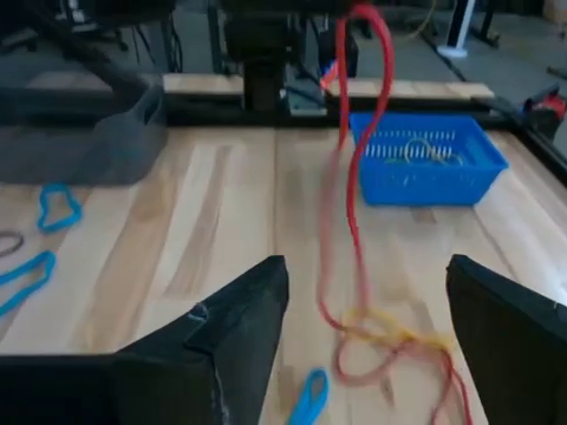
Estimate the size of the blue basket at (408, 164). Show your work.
True span ≈ 14.8 cm
Edges: (362, 158), (506, 162)
Span in pixels = √((506 - 362)² + (162 - 158)²) = 144 px
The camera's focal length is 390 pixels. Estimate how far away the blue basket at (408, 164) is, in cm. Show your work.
Distance from the camera = focal length · true span / span in pixels = 390 · 14.8 / 144 = 40.1 cm
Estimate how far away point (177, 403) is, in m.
0.046
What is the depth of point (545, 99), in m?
1.808
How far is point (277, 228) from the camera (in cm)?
37.1
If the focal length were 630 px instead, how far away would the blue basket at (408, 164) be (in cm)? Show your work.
Distance from the camera = focal length · true span / span in pixels = 630 · 14.8 / 144 = 64.8 cm
